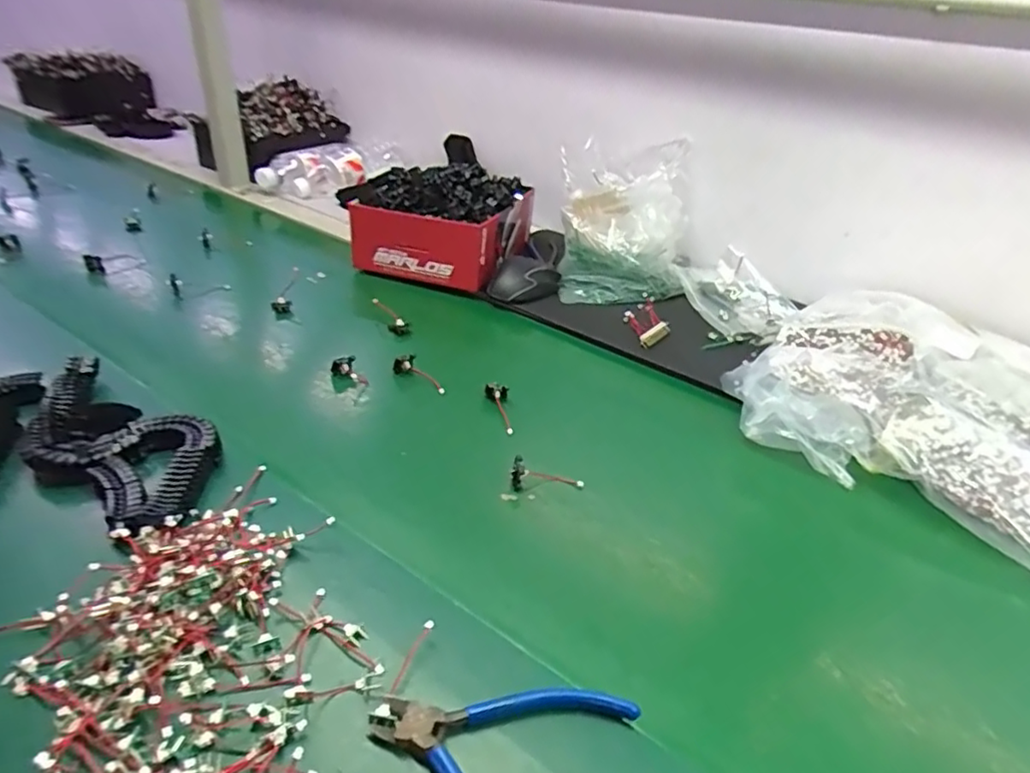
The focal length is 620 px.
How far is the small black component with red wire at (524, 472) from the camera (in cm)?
52.3
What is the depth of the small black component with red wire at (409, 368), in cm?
64.3
